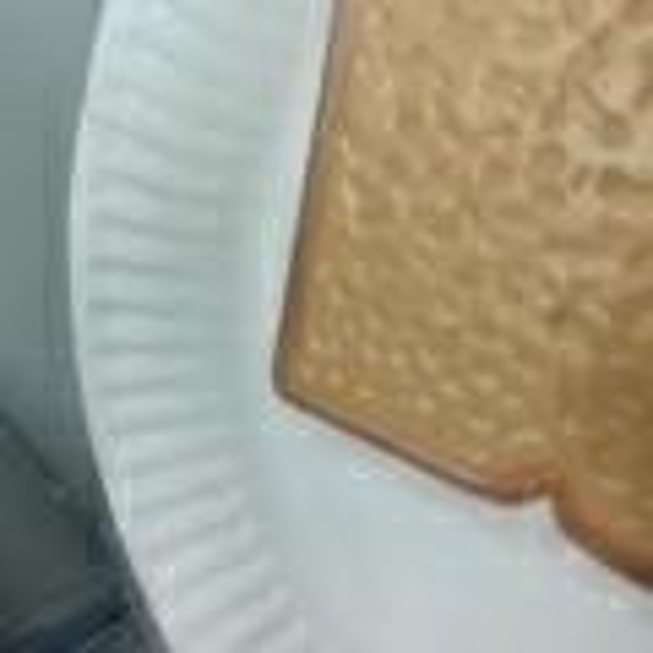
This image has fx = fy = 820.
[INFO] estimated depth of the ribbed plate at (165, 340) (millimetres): 173
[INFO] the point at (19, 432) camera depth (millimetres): 236
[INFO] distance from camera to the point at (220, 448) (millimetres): 177
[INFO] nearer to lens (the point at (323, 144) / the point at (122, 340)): point at (323, 144)
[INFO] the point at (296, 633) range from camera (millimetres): 172
